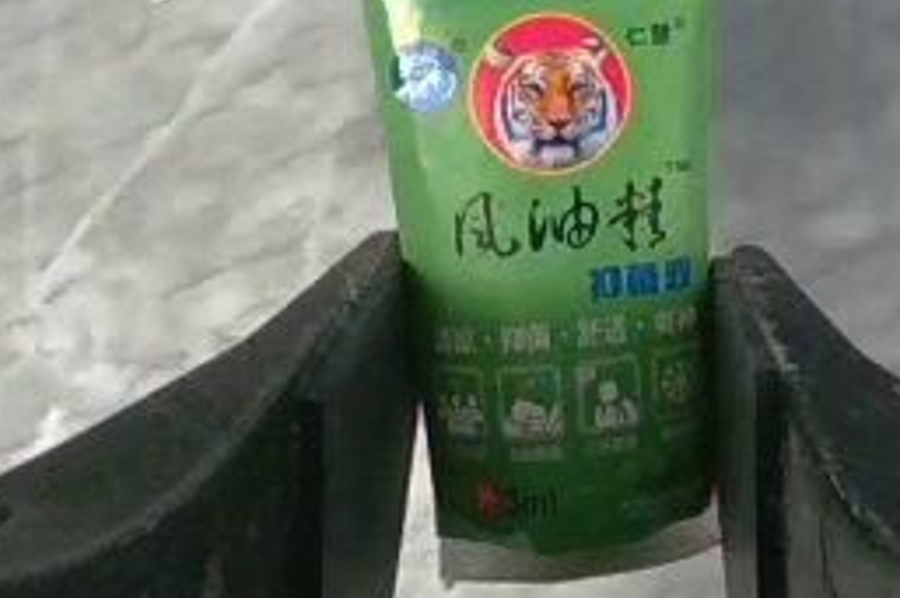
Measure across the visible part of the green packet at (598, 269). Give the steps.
Real size ≈ 2.9 cm
Opposite edges: (411, 276), (709, 265)
Apparent size = √((709 - 411)² + (276 - 265)²) = 298 px
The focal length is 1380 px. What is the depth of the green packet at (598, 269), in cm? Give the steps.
Depth = focal length × real size / apparent size = 1380 × 2.9 / 298 = 13.4 cm
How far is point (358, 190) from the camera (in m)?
0.195
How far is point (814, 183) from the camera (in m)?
0.195
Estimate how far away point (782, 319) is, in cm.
11.5
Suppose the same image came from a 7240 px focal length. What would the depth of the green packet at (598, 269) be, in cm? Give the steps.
Depth = focal length × real size / apparent size = 7240 × 2.9 / 298 = 70.5 cm
